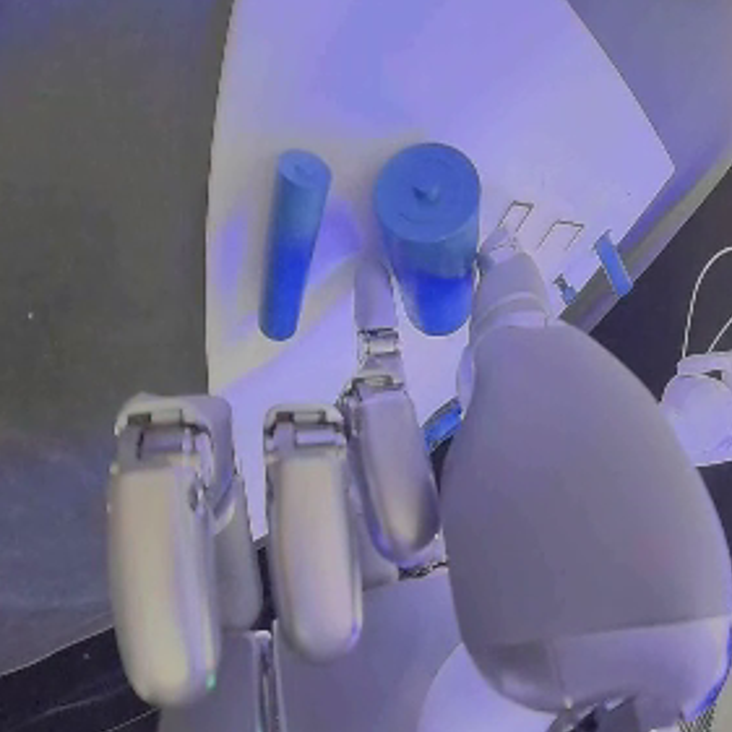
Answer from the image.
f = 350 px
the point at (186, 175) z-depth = 8.4 cm
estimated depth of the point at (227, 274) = 10.9 cm
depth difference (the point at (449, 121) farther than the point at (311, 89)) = 2.6 cm
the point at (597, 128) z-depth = 14.0 cm
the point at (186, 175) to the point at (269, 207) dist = 2.5 cm
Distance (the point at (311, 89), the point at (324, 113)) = 0.7 cm
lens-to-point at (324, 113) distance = 8.6 cm
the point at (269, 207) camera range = 10.0 cm
